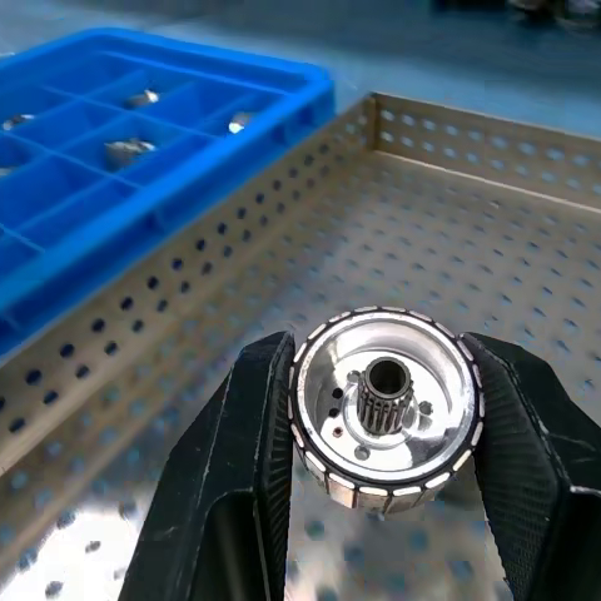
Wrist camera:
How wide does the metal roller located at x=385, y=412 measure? 3.1 cm
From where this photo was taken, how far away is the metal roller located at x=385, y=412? 8.0 cm
